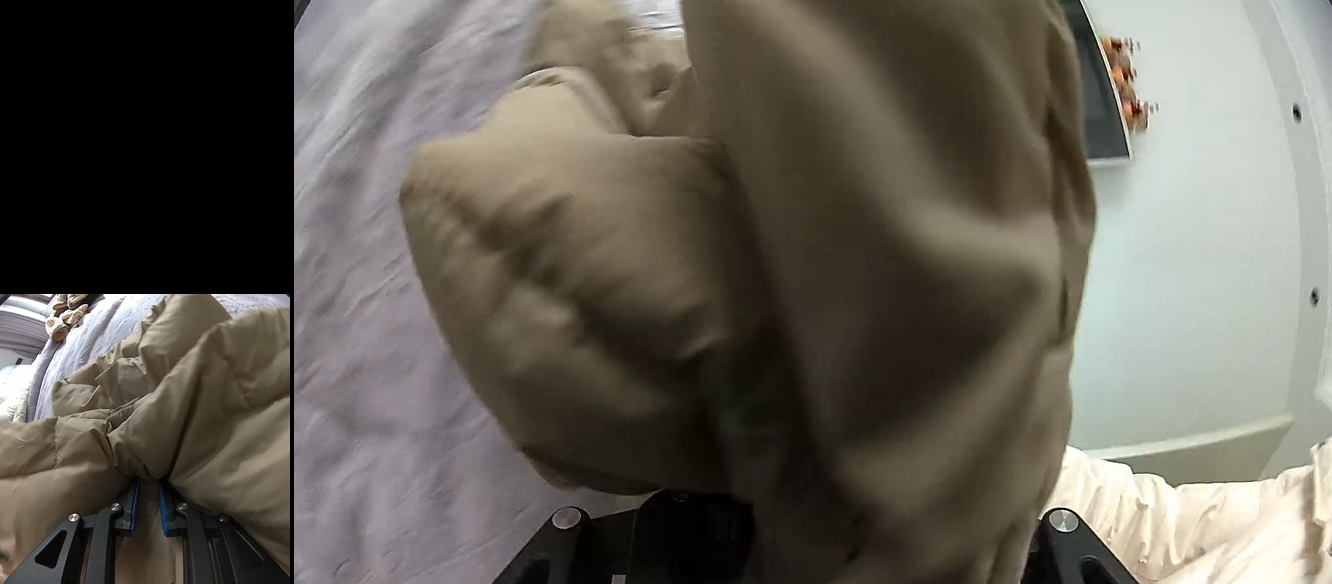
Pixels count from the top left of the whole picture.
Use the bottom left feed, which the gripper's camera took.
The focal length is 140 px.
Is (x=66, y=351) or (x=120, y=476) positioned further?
(x=66, y=351)

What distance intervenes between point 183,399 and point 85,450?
0.073 m

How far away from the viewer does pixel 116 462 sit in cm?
9.7

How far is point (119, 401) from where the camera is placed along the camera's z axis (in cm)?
13.4

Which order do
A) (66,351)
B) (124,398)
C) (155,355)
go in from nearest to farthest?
(155,355) → (124,398) → (66,351)

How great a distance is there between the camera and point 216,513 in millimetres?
70

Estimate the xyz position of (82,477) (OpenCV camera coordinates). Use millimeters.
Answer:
(-43, 26, 86)

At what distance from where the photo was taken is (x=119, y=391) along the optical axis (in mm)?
131

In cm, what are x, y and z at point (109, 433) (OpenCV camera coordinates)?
(-2.6, -0.4, 10.2)

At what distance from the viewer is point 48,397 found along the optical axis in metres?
0.435

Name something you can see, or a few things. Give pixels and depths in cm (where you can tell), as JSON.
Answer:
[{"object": "quilted headboard", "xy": [0, 382]}, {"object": "bed", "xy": [99, 334], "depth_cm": 25.4}, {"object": "round cream cushion", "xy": [0, 405]}]

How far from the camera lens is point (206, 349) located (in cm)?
6.6

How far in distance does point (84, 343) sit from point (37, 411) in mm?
429

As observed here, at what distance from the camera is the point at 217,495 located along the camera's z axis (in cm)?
6.6

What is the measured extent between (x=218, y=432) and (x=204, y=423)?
0.033 feet

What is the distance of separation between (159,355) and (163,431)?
2.45 inches

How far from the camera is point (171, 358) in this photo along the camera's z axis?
0.089m
